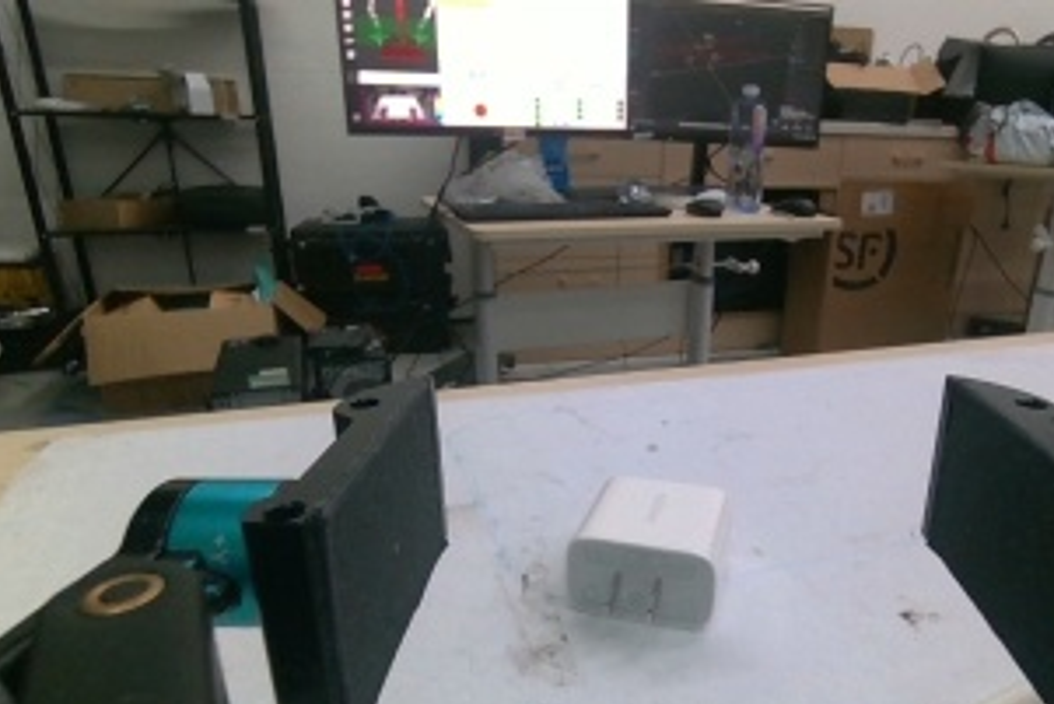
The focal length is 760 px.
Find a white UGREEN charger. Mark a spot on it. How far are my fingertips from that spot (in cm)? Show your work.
Where the fingertips would meet: pixel (688, 433), depth ≈ 11.2 cm
White UGREEN charger: pixel (649, 541), depth ≈ 23.1 cm
Ahead = object depth - fingertip depth = 23.1 - 11.2 = 11.9 cm
Right of the fingertips ≈ -0.1 cm
Down from the fingertips ≈ 3.5 cm
Straight-line distance = sqrt(ahead^2 + right^2 + down^2) = sqrt(11.9^2 + (-0.1)^2 + 3.5^2) = 12.4 cm
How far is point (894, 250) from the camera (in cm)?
255.9
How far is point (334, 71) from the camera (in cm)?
270.7
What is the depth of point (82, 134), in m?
2.64
